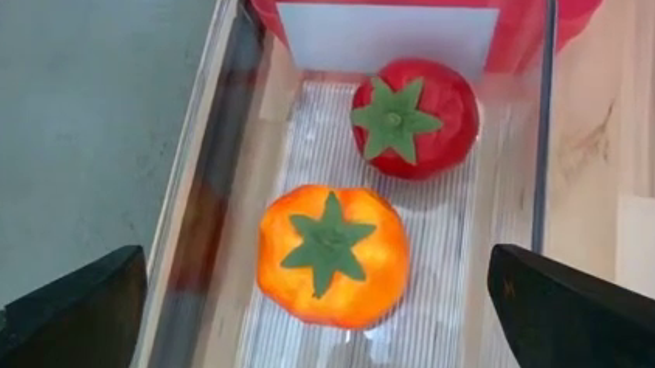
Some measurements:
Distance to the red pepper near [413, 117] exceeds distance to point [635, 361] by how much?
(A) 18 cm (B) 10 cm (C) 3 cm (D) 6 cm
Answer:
(A)
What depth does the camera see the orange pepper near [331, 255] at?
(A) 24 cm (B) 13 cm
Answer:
(A)
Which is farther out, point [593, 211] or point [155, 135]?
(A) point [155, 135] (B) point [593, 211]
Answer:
(A)
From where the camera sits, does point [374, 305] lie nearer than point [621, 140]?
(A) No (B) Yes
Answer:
(B)
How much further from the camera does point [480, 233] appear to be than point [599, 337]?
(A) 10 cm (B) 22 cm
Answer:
(B)
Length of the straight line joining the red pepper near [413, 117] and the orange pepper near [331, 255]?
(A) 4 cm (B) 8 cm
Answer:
(B)
